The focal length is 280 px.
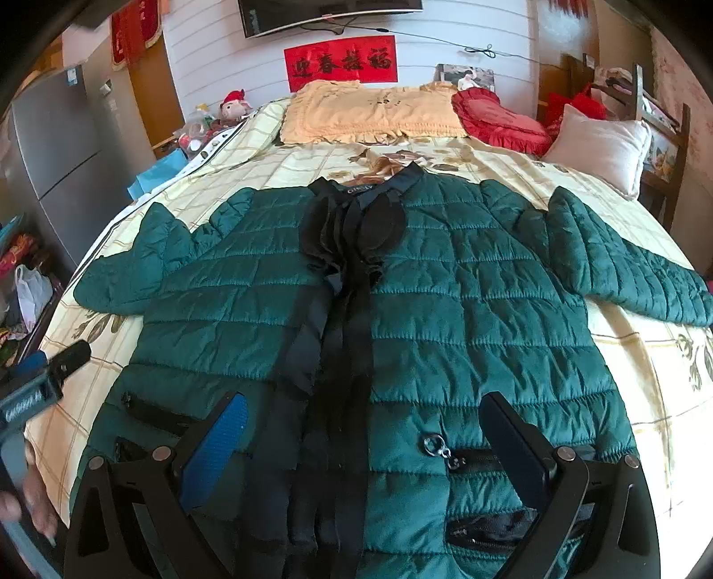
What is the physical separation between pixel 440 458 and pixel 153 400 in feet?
0.714

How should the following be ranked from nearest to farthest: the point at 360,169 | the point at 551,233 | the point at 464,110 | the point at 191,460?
the point at 191,460, the point at 551,233, the point at 360,169, the point at 464,110

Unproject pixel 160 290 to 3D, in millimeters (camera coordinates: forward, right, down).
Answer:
(257, -230, -30)

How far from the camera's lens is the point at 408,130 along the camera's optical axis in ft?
2.464

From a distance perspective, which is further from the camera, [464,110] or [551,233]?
[464,110]

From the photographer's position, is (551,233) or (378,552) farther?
(551,233)

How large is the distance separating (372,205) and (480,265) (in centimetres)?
15.1

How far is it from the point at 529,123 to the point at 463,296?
0.945 m

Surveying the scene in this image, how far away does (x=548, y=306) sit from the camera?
0.193 meters

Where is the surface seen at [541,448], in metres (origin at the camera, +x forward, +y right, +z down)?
(0.063, 0.055, 0.040)

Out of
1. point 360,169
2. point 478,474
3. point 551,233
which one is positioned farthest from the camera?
point 360,169

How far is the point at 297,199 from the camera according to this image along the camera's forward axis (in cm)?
34.5

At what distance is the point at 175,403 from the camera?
16.9 centimetres

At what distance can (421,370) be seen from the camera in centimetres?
17.0

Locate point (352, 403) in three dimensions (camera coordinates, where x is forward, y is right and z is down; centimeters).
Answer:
(16.1, -0.4, 5.3)

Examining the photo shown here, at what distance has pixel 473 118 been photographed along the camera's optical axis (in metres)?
0.714

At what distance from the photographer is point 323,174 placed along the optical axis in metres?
0.476

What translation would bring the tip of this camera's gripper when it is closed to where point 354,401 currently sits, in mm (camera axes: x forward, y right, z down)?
(33, -4, 16)

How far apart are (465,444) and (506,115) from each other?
105.0 cm

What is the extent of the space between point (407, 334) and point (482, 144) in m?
0.769

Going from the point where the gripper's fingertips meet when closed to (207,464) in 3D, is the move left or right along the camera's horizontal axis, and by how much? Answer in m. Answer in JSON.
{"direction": "left", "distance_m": 0.049}

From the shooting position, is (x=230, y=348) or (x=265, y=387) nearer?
(x=265, y=387)

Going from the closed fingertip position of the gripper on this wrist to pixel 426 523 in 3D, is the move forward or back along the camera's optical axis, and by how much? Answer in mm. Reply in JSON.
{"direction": "back", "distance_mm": 20}

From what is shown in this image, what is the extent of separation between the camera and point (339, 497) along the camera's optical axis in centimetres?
12.4

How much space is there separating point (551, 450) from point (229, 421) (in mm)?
111

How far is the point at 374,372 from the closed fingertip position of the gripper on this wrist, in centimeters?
4.5

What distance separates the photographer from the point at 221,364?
185mm
